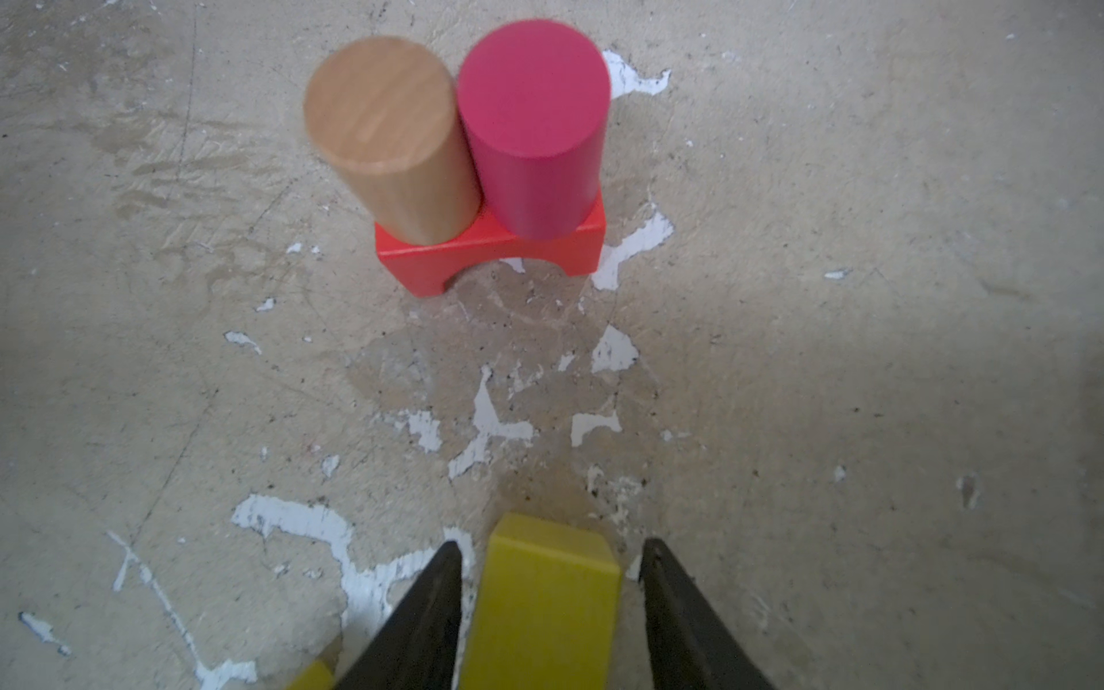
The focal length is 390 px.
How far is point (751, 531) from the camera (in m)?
0.11
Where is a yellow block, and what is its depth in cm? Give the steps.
Location: (546, 605)
Endpoints: (477, 599), (614, 624)
Apparent span = sqrt((614 - 477)^2 + (624 - 599)^2) = 139 px
True span: about 3.0 cm
Depth = focal length * true span / apparent span = 390 * 3.0 / 139 = 8.4 cm
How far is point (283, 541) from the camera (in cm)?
11.3
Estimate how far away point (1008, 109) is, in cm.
14.2
